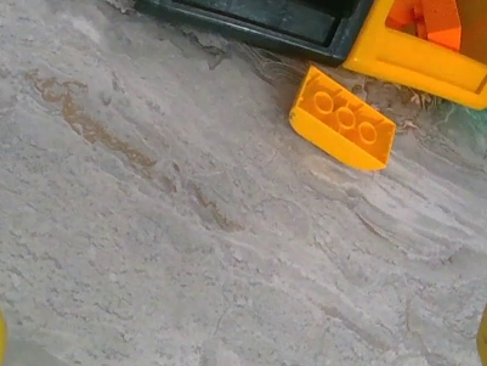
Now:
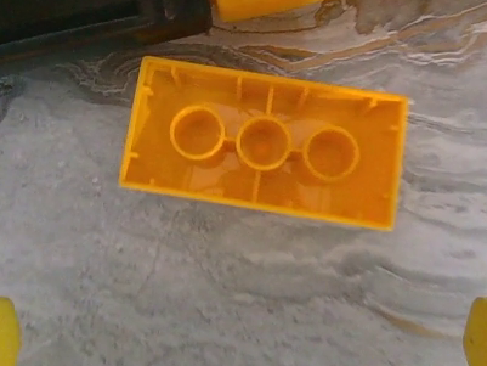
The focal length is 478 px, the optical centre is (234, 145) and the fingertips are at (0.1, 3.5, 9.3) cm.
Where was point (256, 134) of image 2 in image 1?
[341, 114]
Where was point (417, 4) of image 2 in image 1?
[387, 102]
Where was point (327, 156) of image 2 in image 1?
[363, 134]
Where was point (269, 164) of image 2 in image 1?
[347, 126]
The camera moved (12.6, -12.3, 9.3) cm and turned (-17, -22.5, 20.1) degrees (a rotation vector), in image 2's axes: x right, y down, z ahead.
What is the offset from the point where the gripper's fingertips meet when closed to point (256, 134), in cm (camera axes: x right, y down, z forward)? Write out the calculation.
In image 1: (341, 114)
Lens distortion: small
With the camera's turn undone = (341, 114) rotated by (17, 22.5, -20.1) degrees = (535, -142)
Disparity in x = 535 − 256 = 279 px
Pixels from centre = 535 − 234 = 301 px
Depth = (focal length × move right − pixels from centre × move ahead) / disparity = (478 × 12.6 − 301 × 9.3) / 279 = (6022.8 − 2799.3) / 279 = 3223.5 / 279 = 11.6 cm
Right of the camera = (x − centre x) × depth / focal length = (256 − 234) × 11.6 / 478 = 0.5 cm
Down from the camera = (y − centre y) × depth / focal length = (134 − 145) × 11.6 / 478 = -0.3 cm
From the fingertips = (right, down, depth) − fingertips = (0.5, -0.3, 11.6) − (0.1, 3.5, 9.3) = (0.4, -3.8, 2.3) cm
If I closed now, would that point be between the fingertips? no
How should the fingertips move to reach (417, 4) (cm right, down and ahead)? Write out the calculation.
In image 1: (387, 102)
Lens distortion: small
With the camera's turn undone = (387, 102) rotated by (17, 22.5, -20.1) degrees = (602, -192)
Disparity in y = -192 − 4 = -196 px
Pixels from centre = -192 − 145 = -337 px
Depth = (focal length × move down − pixels from centre × move ahead) / disparity = (478 × (-12.3) − (-337) × 9.3) / (-196) = (-5879.4 − (-3134.1)) / (-196) = -2745.3 / (-196) = 14.0 cm
Right of the camera = (x − centre x) × depth / focal length = (417 − 234) × 14.0 / 478 = 5.4 cm
Down from the camera = (y − centre y) × depth / focal length = (4 − 145) × 14.0 / 478 = -4.1 cm
From the fingertips = (right, down, depth) − fingertips = (5.4, -4.1, 14.0) − (0.1, 3.5, 9.3) = (5.3, -7.6, 4.7) cm
If I closed now, would that point be between the fingertips? no
